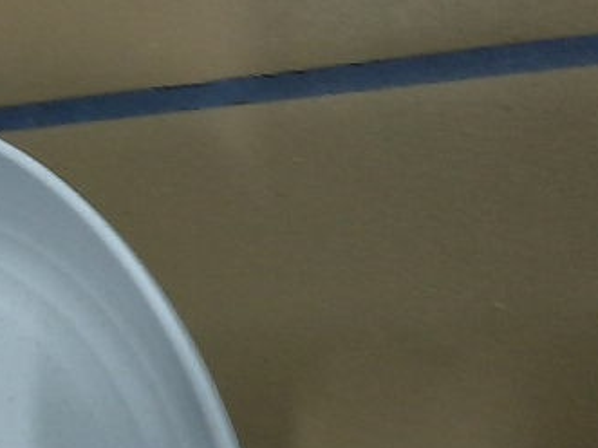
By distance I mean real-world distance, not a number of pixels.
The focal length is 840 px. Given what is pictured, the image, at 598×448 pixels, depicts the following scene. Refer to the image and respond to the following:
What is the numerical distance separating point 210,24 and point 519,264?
131 millimetres

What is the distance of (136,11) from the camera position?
298 mm

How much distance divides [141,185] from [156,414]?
0.141 m

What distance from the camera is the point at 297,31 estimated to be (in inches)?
11.28

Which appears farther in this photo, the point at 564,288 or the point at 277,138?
the point at 277,138

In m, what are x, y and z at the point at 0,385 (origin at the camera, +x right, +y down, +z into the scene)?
(-0.065, 0.035, 0.177)

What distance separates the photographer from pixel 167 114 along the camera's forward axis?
0.295 meters

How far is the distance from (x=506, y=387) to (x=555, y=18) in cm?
11.6

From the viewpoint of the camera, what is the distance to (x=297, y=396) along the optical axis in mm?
273

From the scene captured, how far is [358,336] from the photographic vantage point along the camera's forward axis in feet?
0.895

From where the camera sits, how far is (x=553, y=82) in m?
0.273

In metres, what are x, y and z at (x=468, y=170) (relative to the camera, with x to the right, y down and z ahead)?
(0.053, -0.017, 0.274)

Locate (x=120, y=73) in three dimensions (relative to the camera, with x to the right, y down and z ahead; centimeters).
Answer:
(-6.5, -5.5, 29.7)

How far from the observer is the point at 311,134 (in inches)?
11.19

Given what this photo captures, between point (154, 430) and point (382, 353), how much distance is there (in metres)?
0.119

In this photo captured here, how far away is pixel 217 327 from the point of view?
0.917 feet

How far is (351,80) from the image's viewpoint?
0.931 ft

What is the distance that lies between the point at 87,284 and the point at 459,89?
0.155 meters

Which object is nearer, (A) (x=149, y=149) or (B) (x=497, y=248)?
(B) (x=497, y=248)

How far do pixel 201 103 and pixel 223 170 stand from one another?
0.085 ft
